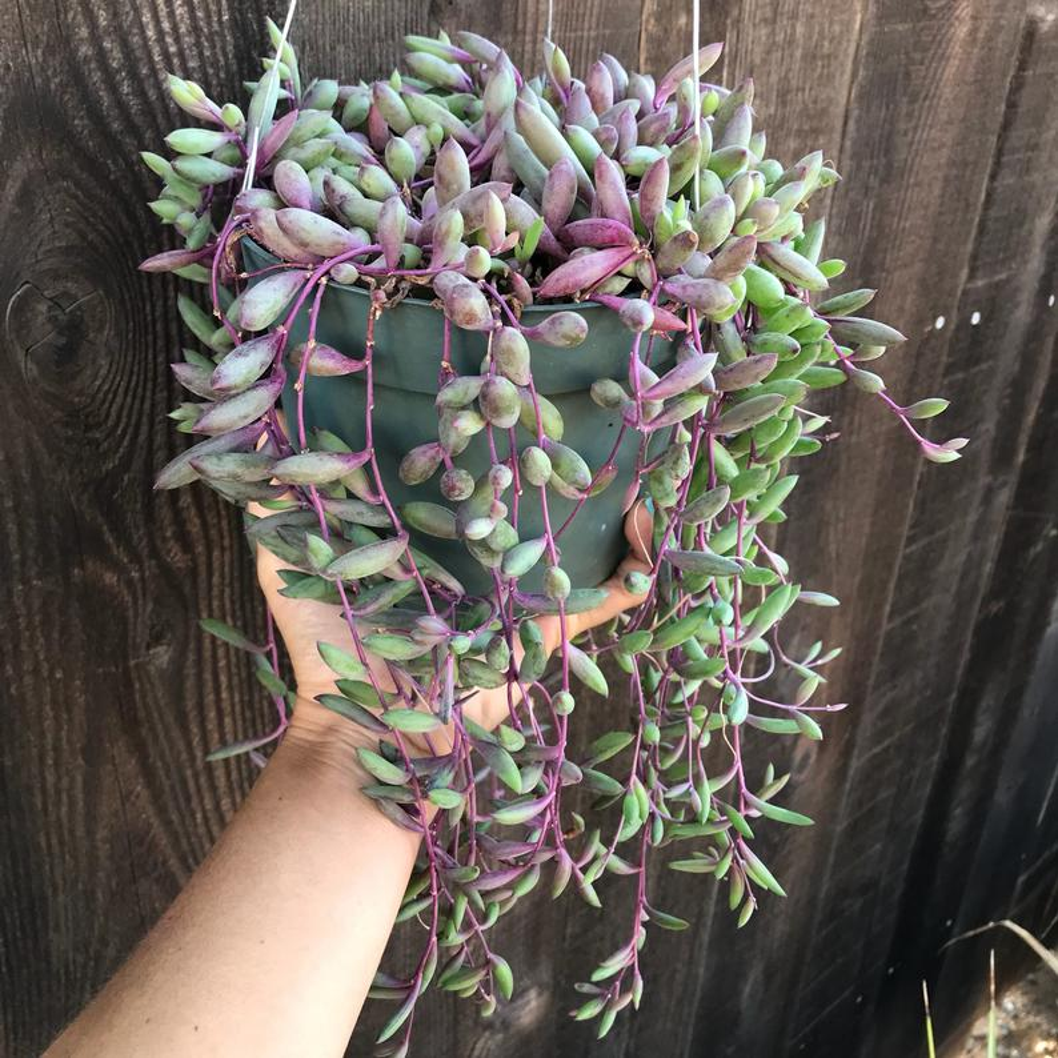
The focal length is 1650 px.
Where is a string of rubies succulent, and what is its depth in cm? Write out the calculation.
Location: (710, 480)
Opposite edges: (447, 40), (638, 1000)
Apparent size = √((638 − 447)² + (1000 − 40)²) = 979 px
True size ≈ 39.0 cm
Distance from the camera = focal length × true size ÷ apparent size = 1650 × 39.0 ÷ 979 = 65.7 cm
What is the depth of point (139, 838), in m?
0.88
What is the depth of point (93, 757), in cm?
84.4
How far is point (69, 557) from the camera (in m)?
0.80
